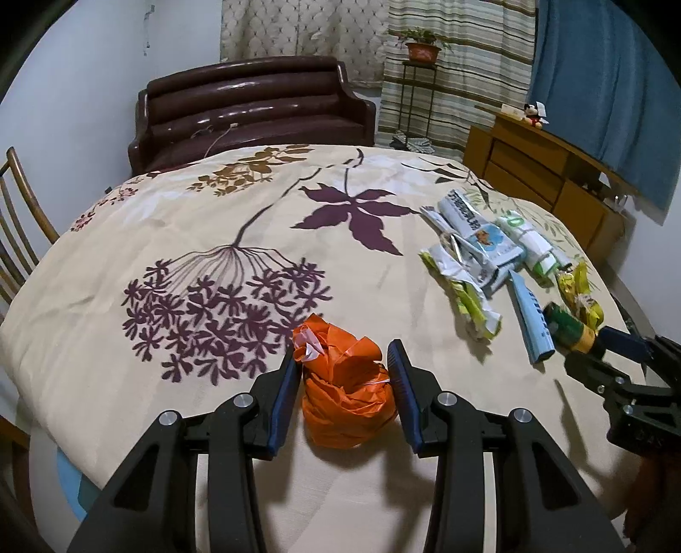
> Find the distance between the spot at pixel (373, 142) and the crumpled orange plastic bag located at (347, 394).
224.8 cm
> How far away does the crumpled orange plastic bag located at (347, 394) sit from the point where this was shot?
9.6 cm
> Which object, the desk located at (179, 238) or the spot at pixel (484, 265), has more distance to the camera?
the desk located at (179, 238)
